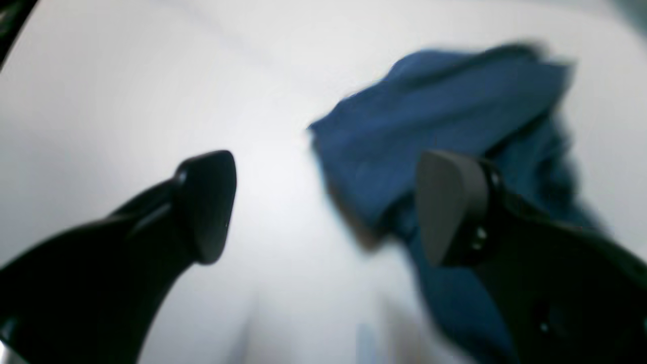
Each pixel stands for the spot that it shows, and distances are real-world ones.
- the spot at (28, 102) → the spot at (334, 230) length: 32 cm
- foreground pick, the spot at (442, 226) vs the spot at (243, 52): The spot at (442, 226)
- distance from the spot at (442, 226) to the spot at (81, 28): 42 cm
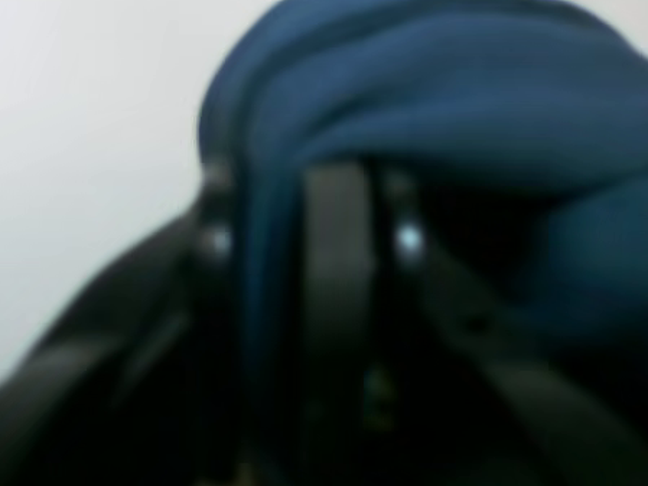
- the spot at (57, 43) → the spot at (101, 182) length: 4 cm
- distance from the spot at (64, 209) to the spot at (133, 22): 5 cm
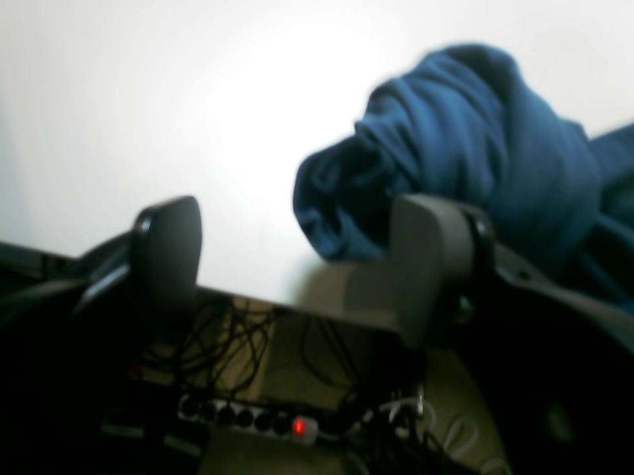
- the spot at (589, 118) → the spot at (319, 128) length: 21 cm
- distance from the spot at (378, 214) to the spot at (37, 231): 22 cm
